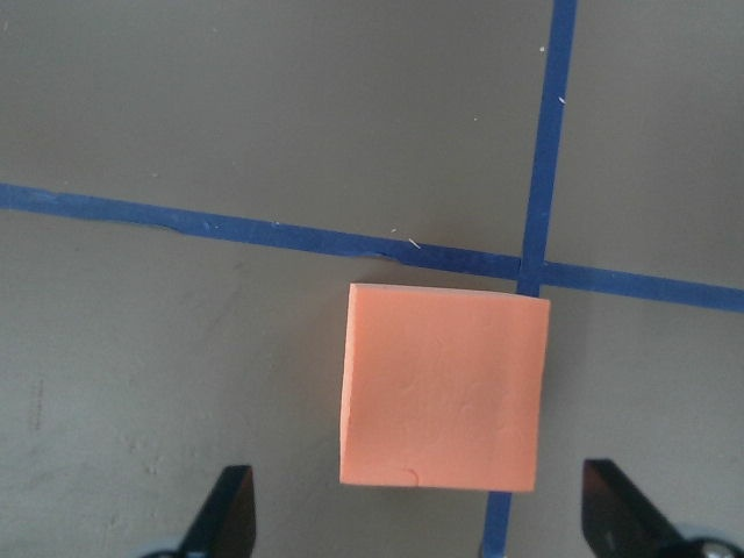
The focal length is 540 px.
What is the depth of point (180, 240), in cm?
21.9
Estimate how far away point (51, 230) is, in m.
0.216
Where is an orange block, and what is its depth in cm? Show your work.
Location: (443, 366)
Endpoints: (435, 486), (450, 289)
Size in the image = √((450 − 435)² + (486 − 289)²) = 198 px
True size ≈ 6.1 cm
Depth = focal length × true size ÷ size in the image = 540 × 6.1 ÷ 198 = 16.6 cm
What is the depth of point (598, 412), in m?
0.227
